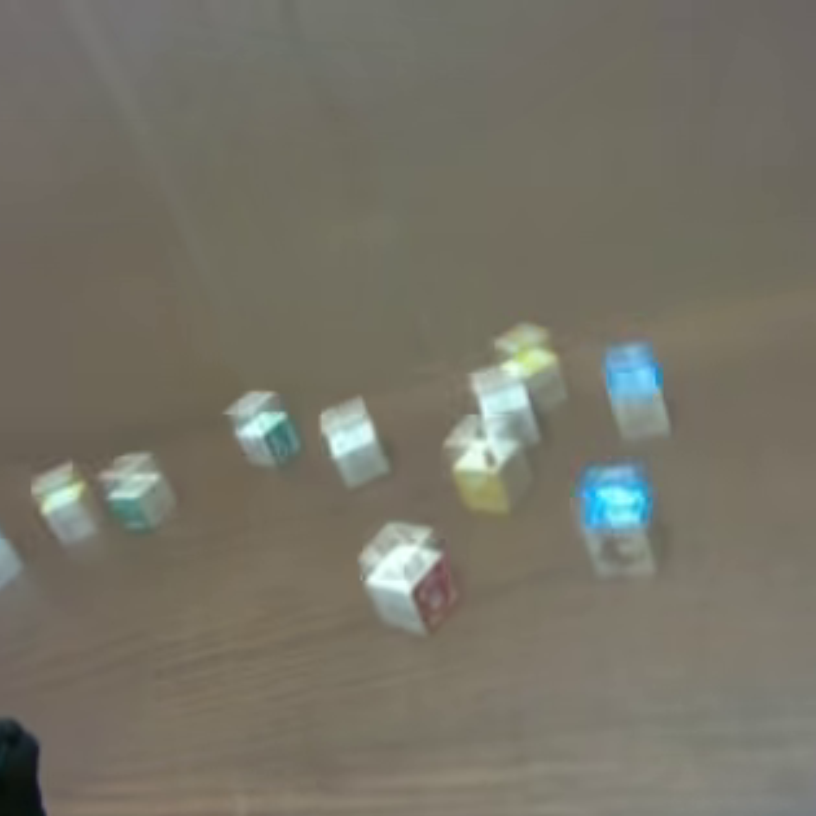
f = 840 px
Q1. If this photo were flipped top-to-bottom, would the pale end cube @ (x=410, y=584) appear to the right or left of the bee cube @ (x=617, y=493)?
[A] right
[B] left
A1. B

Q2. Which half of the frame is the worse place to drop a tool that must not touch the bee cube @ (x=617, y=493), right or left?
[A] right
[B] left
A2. A

